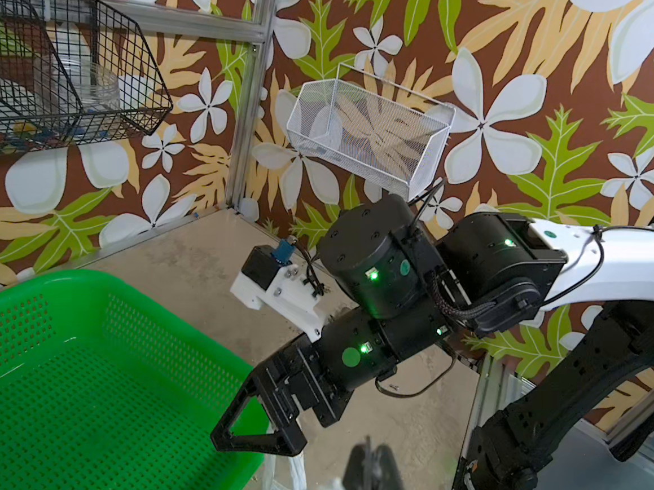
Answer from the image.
How far off is pixel x=627, y=88 from whoever took this picture? Tell me briefly.
That's 535 millimetres.
Which sits further from the lens, pixel x=567, y=380 or pixel x=110, y=173? Tell me briefly.
Pixel x=110, y=173, it's more distant.
Which sits closer to the camera, pixel x=293, y=403 or pixel x=295, y=166, in this frame? Tell me briefly.
Going with pixel x=293, y=403.
how far apart pixel x=627, y=88 and pixel x=358, y=96
Tell me briefly.
Approximately 469 millimetres.
what depth is pixel x=358, y=96 at
Tell me briefly.
Looks like 780 millimetres.
